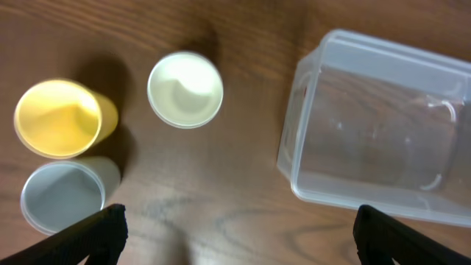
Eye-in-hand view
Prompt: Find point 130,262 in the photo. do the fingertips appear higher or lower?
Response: higher

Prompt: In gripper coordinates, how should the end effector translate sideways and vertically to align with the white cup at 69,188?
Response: 21.6 cm to the left / 12.6 cm down

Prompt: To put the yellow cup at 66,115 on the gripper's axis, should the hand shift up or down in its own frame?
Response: down

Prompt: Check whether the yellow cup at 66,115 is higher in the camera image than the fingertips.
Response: yes

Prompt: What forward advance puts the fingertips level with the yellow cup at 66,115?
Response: 20.4 cm

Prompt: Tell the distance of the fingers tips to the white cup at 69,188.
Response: 30.3 cm

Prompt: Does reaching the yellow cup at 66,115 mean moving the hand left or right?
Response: left

